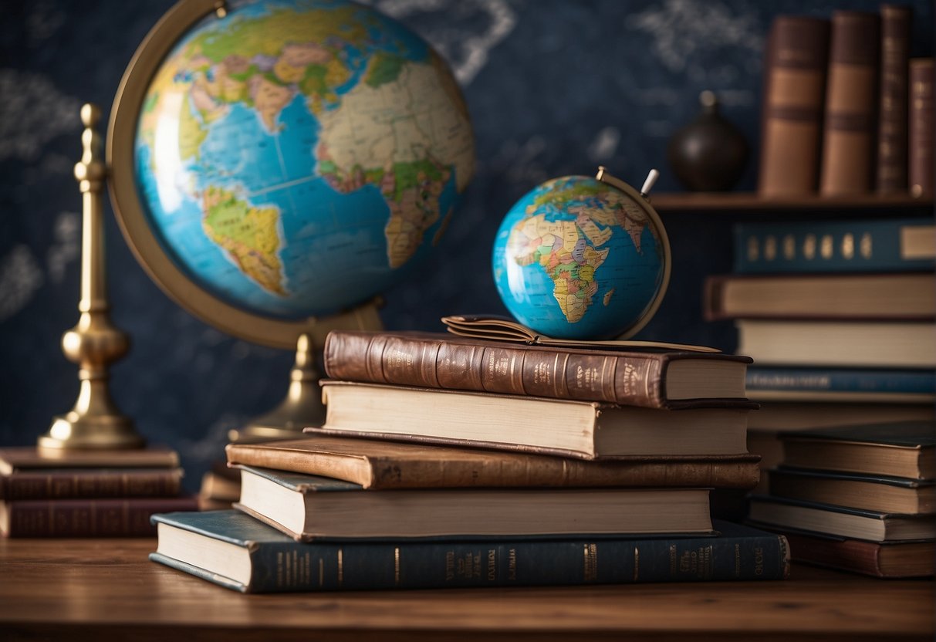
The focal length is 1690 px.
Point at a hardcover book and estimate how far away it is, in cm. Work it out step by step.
Pixel: (454, 562)
Edges: (150, 557), (786, 562)
Span in the image = √((786 - 150)² + (562 - 557)²) = 636 px
Physical span ≈ 26.4 cm
Distance from the camera = focal length × physical span / span in the image = 1690 × 26.4 / 636 = 70.2 cm
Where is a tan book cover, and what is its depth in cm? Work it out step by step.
Pixel: (484, 464)
Edges: (229, 457), (757, 475)
Span in the image = √((757 - 229)² + (475 - 457)²) = 528 px
Physical span ≈ 22.1 cm
Distance from the camera = focal length × physical span / span in the image = 1690 × 22.1 / 528 = 70.7 cm
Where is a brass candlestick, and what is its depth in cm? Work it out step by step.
Pixel: (92, 323)
Edges: (89, 104), (92, 447)
Span in the image = √((92 - 89)² + (447 - 104)²) = 343 px
Physical span ≈ 18.1 cm
Distance from the camera = focal length × physical span / span in the image = 1690 × 18.1 / 343 = 89.2 cm
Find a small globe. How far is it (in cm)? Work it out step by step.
Pixel: (580, 260)
Edges: (495, 247), (668, 273)
Span in the image = √((668 - 495)² + (273 - 247)²) = 175 px
Physical span ≈ 7.6 cm
Distance from the camera = focal length × physical span / span in the image = 1690 × 7.6 / 175 = 73.4 cm
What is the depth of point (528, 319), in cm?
74.6
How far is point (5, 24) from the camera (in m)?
1.028
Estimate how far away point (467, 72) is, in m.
1.038
